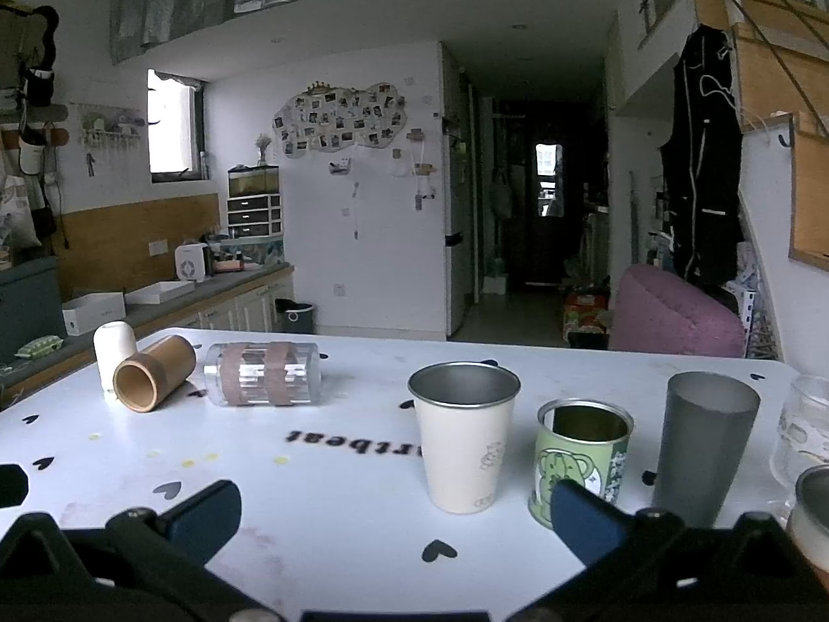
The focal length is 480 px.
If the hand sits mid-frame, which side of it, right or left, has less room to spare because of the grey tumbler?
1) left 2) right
2
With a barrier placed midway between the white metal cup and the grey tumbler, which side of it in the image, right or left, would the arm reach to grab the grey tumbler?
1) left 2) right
2
